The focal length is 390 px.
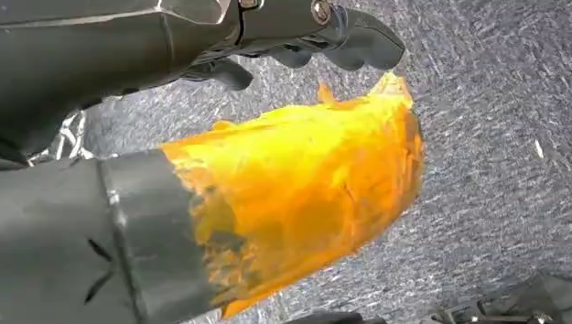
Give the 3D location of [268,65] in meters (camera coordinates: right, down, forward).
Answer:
(-0.031, -0.176, 0.716)

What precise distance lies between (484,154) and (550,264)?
15.1 cm

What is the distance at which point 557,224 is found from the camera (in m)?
0.442

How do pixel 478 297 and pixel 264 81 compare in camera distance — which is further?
pixel 264 81

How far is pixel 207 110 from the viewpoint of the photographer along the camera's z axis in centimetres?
79.1

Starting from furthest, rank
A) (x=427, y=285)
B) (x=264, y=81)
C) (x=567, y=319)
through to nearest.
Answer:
(x=264, y=81) > (x=427, y=285) > (x=567, y=319)

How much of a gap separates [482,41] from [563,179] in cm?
20.5

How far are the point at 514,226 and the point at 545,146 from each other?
10.3 centimetres

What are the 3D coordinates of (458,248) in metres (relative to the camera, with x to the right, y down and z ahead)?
(0.226, 0.113, 0.501)

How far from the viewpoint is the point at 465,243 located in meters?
0.497

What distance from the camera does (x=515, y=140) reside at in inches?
18.77

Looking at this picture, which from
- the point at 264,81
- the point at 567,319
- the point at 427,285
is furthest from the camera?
the point at 264,81

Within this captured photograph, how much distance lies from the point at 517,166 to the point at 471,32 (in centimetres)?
19.2

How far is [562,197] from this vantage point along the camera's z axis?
1.451ft

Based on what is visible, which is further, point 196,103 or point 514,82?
point 196,103

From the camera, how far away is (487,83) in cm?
50.3

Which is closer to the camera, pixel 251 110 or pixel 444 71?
pixel 444 71

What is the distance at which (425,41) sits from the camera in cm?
55.8

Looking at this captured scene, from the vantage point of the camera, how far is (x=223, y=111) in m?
0.764

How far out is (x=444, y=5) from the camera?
0.548 metres

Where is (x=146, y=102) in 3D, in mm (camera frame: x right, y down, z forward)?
(-316, -137, 906)

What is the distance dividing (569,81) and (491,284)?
26.4 centimetres
